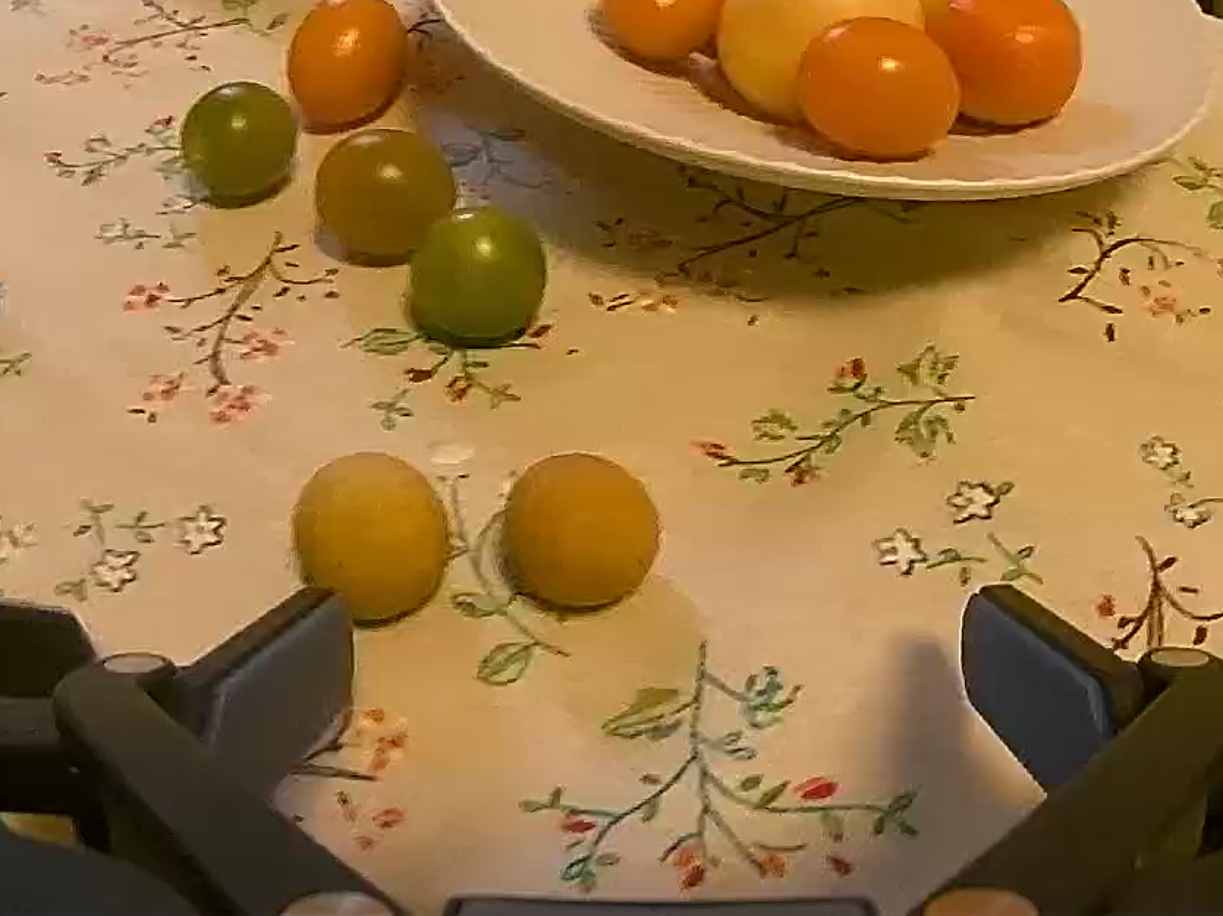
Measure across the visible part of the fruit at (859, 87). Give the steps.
Real span: about 3.4 cm
Endpoints: (798, 87), (958, 87)
Span in the image = 958 - 798 = 160 px
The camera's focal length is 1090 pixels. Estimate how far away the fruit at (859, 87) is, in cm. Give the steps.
Depth = focal length * real span / span in the image = 1090 * 3.4 / 160 = 23.2 cm
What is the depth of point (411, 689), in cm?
16.7
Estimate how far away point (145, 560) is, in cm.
18.1
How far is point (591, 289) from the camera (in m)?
0.24
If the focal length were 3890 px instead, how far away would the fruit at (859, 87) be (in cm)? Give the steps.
Depth = focal length * real span / span in the image = 3890 * 3.4 / 160 = 82.7 cm
